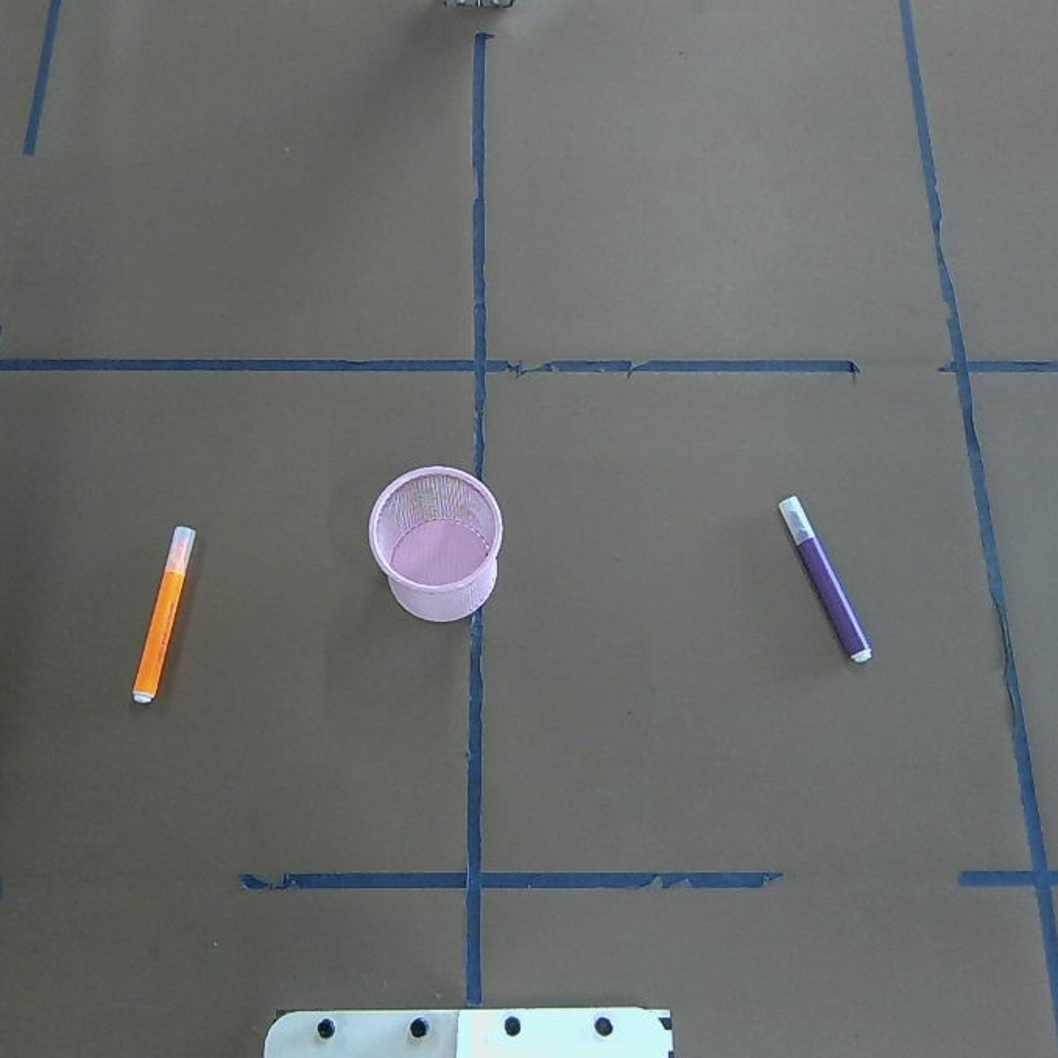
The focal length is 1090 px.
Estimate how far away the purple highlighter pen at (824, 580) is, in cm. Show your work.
Physical span: about 13.6 cm
Opposite edges: (785, 498), (862, 661)
Apparent span = sqrt((862 - 785)^2 + (661 - 498)^2) = 180 px
Depth = focal length * physical span / apparent span = 1090 * 13.6 / 180 = 82.4 cm
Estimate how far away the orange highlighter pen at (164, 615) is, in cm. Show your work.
Physical span: about 13.6 cm
Opposite edges: (140, 703), (187, 527)
Apparent span = sqrt((187 - 140)^2 + (703 - 527)^2) = 182 px
Depth = focal length * physical span / apparent span = 1090 * 13.6 / 182 = 81.5 cm
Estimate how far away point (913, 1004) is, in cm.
73.1
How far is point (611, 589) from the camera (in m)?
0.830
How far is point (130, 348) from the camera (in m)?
0.899
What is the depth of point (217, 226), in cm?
94.0
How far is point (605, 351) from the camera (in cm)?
89.9
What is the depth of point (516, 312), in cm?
91.4
